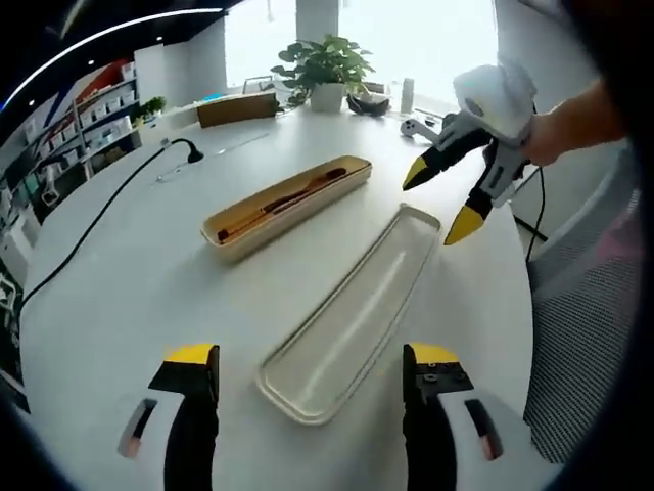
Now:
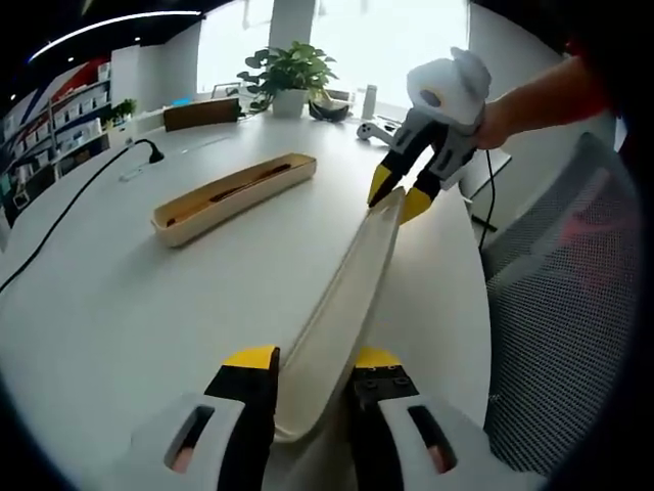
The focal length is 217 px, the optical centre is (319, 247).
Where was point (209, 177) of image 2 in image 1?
[258, 181]
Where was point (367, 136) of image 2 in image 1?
[411, 133]
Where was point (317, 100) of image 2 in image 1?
[355, 94]
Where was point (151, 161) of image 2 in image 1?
[190, 160]
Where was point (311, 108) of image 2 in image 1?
[350, 102]
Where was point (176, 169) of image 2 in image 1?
[218, 170]
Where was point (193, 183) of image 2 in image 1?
[240, 187]
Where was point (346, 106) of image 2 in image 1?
[386, 100]
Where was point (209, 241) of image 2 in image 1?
[268, 256]
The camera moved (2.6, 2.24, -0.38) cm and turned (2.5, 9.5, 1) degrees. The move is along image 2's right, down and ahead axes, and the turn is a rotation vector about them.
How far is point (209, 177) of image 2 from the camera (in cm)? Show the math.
Same point in image 1: (258, 181)
Lens distortion: too large to triangulate
Estimated depth: about 28.7 cm
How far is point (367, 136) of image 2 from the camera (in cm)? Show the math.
Same point in image 1: (411, 133)
Lens distortion: too large to triangulate
Estimated depth: about 57.7 cm
